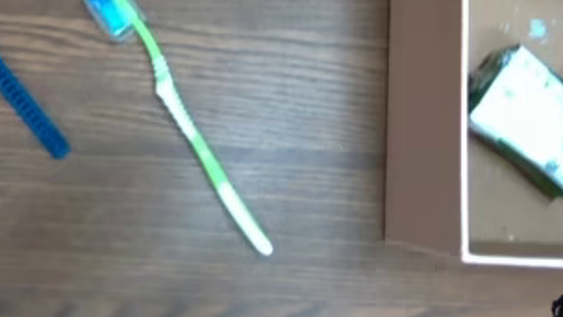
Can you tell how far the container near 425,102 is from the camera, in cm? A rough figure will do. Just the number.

32

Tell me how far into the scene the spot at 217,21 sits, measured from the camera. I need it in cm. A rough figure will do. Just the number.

36

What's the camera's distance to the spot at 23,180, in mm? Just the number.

336

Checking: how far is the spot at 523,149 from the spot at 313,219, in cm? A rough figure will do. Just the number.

13

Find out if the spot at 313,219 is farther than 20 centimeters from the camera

yes

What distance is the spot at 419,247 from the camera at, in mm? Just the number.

319

